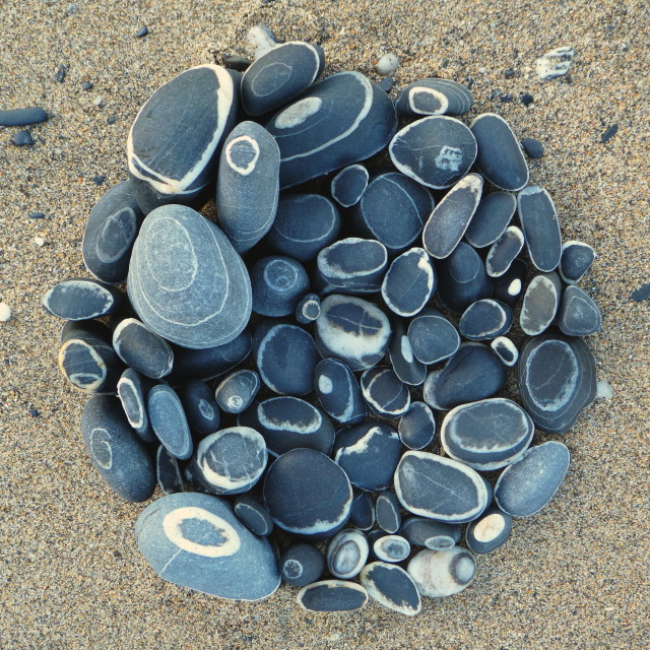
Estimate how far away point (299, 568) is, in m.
0.95
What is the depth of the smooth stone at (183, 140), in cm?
90.6
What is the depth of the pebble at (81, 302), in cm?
93.6
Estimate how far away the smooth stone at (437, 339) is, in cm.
94.9
